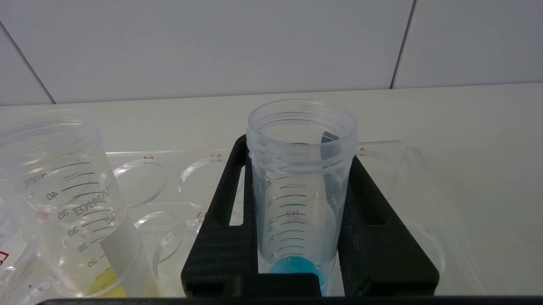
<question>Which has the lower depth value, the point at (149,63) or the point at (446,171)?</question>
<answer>I'd say the point at (446,171).</answer>
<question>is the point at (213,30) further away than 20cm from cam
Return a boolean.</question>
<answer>true</answer>
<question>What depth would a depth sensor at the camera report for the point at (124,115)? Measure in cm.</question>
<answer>That's 37.8cm.</answer>
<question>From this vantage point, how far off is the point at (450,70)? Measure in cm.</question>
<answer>36.9cm or so.</answer>
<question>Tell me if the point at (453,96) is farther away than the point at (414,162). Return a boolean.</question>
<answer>true</answer>
